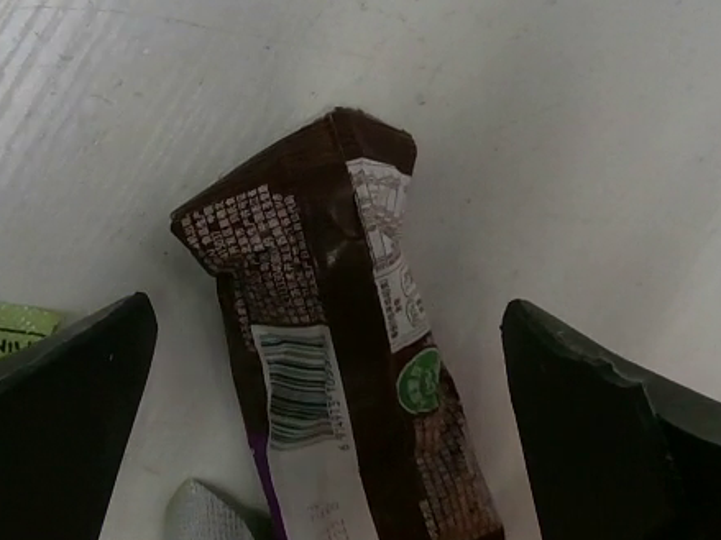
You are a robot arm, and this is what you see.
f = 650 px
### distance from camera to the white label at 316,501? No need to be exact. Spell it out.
Sixteen centimetres

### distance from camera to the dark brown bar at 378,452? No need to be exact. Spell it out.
Fifteen centimetres

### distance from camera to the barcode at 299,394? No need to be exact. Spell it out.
Fourteen centimetres

